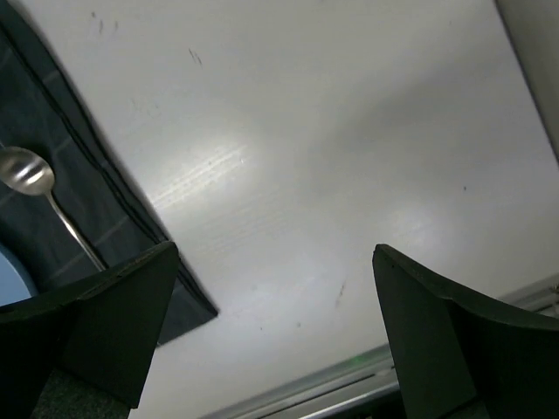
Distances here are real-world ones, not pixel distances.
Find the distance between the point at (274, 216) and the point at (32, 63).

26.0 cm

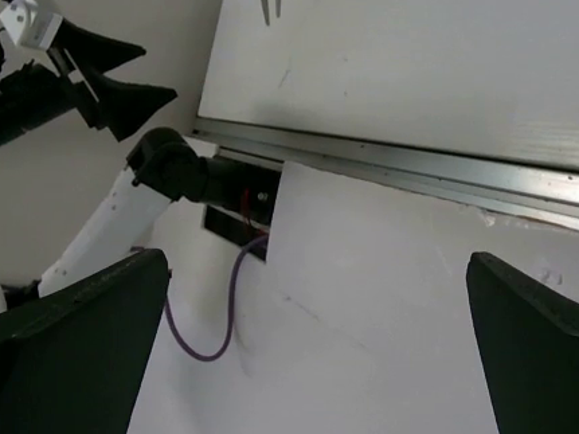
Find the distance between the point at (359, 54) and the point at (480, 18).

15.9 cm

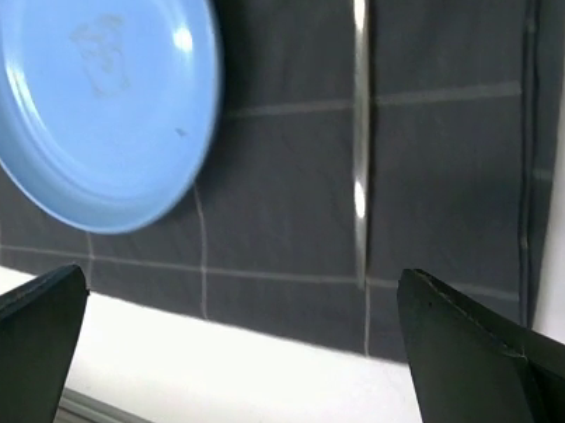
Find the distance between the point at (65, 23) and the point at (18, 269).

19.8 cm

